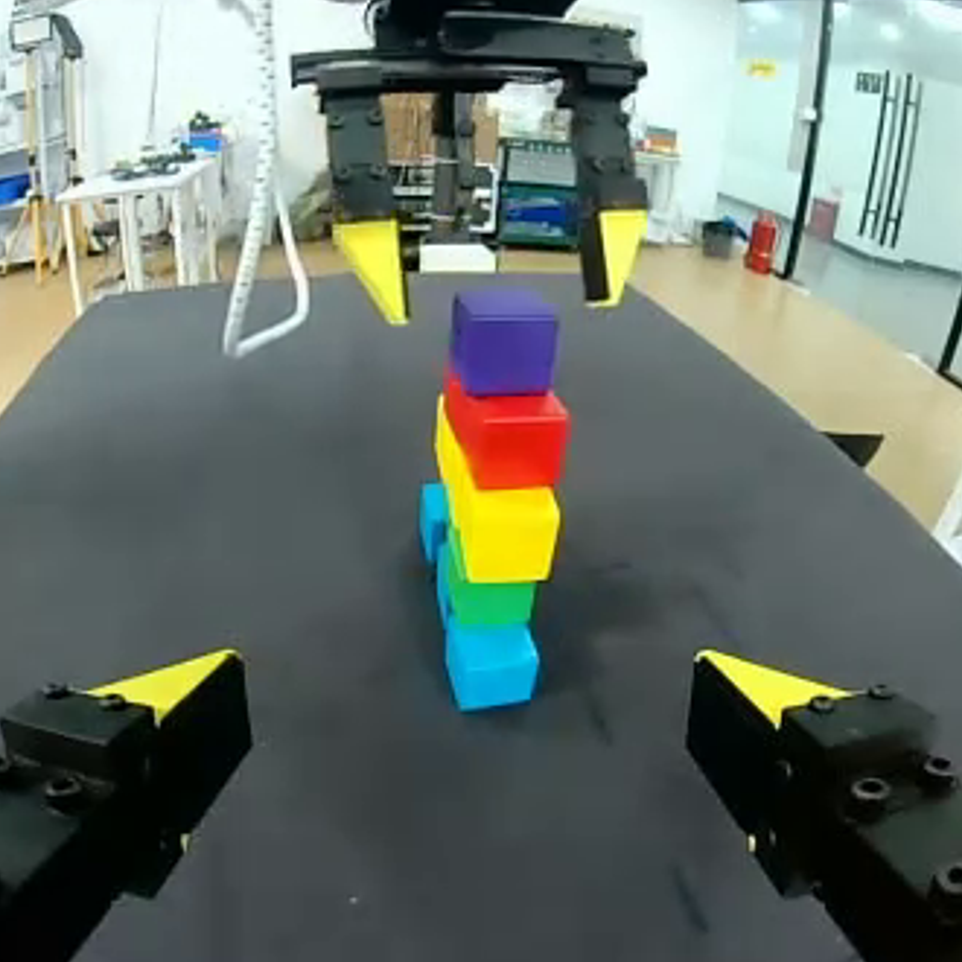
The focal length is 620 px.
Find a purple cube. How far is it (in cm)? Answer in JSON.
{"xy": [502, 322], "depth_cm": 20.0}
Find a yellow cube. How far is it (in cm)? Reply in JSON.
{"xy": [508, 526], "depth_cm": 20.9}
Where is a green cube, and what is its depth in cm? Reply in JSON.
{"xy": [482, 604], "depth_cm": 22.8}
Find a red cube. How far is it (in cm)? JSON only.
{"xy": [514, 438], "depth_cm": 20.9}
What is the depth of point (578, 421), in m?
0.451
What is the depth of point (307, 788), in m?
0.196
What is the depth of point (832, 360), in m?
2.896
